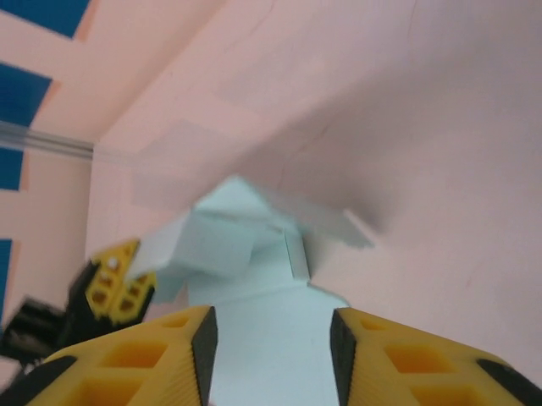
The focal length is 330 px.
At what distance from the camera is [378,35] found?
0.811 ft

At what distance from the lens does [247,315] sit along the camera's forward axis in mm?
316

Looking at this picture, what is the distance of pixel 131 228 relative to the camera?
21.92 inches

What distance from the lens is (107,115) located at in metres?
0.696

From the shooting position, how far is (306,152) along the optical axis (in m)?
0.287

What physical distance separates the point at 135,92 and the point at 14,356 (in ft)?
1.687

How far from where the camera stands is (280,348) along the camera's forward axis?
0.917 feet

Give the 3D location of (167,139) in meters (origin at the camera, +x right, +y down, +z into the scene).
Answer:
(-0.153, -0.096, 0.498)

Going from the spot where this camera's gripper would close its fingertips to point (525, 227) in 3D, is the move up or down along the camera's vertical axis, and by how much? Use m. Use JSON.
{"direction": "up", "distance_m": 0.021}

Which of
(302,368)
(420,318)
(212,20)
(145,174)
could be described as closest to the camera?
(420,318)

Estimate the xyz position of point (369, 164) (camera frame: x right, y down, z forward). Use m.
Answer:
(0.072, -0.028, 0.240)

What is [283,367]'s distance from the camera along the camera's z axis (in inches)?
10.82

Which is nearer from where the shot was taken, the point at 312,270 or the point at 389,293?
the point at 389,293

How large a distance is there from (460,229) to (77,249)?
84.0 centimetres

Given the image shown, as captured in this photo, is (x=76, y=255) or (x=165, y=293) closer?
(x=165, y=293)

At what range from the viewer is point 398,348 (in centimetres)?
7.0

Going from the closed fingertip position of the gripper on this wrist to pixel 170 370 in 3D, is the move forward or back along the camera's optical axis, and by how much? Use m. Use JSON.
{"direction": "back", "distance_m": 0.035}

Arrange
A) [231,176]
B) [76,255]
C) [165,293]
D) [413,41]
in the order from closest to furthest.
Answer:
[413,41]
[231,176]
[165,293]
[76,255]

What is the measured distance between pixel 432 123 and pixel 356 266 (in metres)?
0.108

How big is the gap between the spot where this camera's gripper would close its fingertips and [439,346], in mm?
43

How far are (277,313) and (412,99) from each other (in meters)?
0.198

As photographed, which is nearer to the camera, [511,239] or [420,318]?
[511,239]

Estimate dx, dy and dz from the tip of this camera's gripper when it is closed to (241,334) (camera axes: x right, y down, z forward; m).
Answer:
(-0.028, 0.093, 0.225)

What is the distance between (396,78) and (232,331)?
0.878ft

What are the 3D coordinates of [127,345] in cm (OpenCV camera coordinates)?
(-3.0, 3.0, 7.0)

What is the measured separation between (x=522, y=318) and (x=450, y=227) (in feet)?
0.186

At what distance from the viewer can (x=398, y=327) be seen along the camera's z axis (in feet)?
0.250
